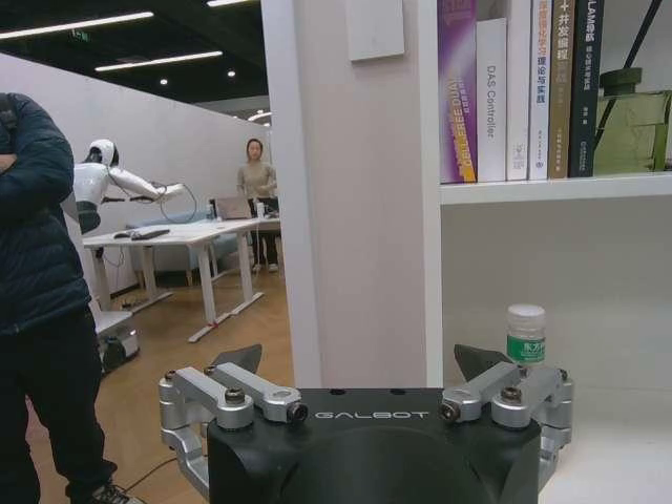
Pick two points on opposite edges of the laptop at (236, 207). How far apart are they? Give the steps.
Actual size: about 34.3 cm
Endpoints: (217, 209), (249, 207)
Apparent size = sqrt((249 - 217)^2 + (209 - 207)^2) = 32 px
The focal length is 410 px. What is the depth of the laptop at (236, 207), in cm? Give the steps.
Depth = focal length * actual size / apparent size = 410 * 34.3 / 32 = 439.5 cm
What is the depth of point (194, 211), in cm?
433.4
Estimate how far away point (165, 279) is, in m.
4.342
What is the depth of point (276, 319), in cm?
322.7
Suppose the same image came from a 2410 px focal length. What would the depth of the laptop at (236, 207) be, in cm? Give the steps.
Depth = focal length * actual size / apparent size = 2410 * 34.3 / 32 = 2583.2 cm
